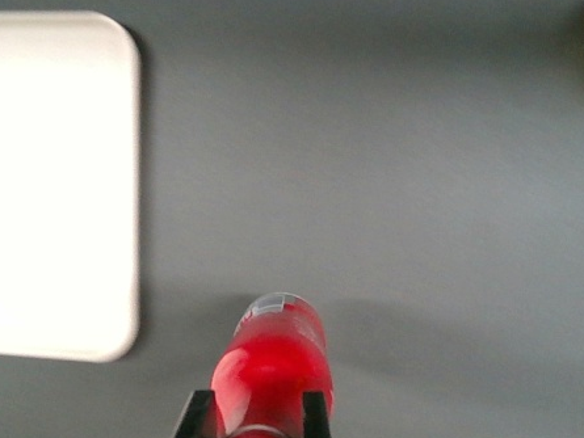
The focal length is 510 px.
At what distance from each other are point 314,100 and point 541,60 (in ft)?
0.535

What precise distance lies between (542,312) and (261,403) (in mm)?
288

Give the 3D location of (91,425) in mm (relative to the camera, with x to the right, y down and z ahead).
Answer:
(-168, 173, 410)

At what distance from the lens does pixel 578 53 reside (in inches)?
14.34

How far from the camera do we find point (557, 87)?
366 millimetres

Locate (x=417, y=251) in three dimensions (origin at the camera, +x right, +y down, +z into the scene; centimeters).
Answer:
(9.4, 2.4, 38.0)

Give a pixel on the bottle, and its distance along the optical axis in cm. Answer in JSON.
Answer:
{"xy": [265, 383], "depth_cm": 17.6}

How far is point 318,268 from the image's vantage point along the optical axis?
38.7 centimetres

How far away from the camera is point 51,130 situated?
1.297 ft

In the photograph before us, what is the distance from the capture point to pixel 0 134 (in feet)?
1.310

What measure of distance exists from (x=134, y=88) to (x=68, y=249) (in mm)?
138

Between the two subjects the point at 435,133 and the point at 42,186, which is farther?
the point at 42,186

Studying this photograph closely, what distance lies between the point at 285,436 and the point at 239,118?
282mm

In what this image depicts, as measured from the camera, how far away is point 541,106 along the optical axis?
36.8 cm

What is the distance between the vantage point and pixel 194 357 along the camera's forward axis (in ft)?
1.308

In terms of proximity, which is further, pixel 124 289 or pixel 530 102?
pixel 124 289

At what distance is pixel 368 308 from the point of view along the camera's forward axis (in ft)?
1.264

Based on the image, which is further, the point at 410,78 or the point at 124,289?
the point at 124,289
